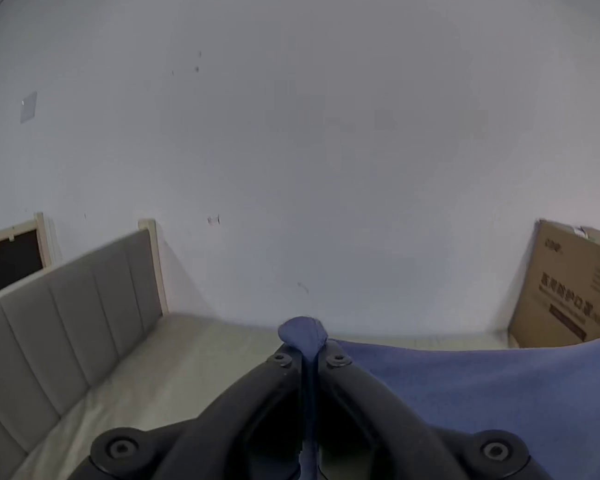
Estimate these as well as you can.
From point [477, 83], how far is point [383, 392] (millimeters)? 1018 millimeters
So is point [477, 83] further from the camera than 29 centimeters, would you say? Yes
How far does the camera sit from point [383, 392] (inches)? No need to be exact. 3 inches
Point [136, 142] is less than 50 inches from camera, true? Yes
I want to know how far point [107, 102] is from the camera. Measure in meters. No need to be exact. 0.83 meters
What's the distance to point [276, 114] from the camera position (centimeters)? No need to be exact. 79 centimeters
